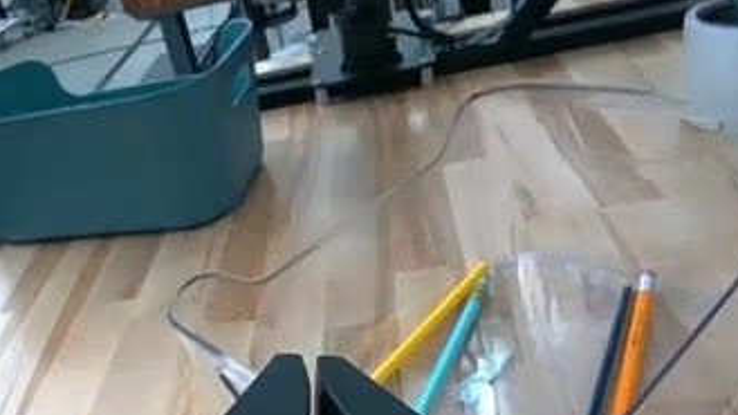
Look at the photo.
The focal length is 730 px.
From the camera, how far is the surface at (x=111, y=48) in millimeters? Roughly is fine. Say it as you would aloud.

Four thousand seven hundred sixty-eight millimetres.

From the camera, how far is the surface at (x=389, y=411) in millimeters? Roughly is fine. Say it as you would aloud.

Eighty-five millimetres.

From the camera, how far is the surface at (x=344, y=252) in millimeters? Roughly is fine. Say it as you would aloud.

Five hundred eight millimetres.

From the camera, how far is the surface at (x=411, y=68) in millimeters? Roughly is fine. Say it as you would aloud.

Seven hundred sixty-eight millimetres.

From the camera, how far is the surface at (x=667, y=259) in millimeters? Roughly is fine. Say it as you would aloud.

Four hundred forty-two millimetres.

